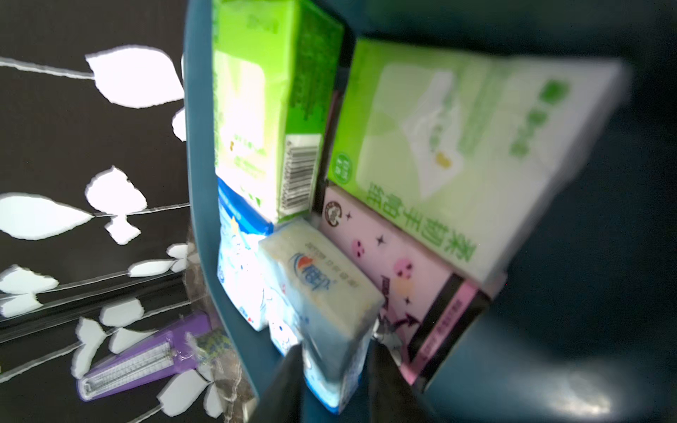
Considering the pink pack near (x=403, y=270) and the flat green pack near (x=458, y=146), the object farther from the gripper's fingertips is the flat green pack.
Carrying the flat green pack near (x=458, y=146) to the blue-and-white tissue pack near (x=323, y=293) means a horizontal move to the left in the frame.
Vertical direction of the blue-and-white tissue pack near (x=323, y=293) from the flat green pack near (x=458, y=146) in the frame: down
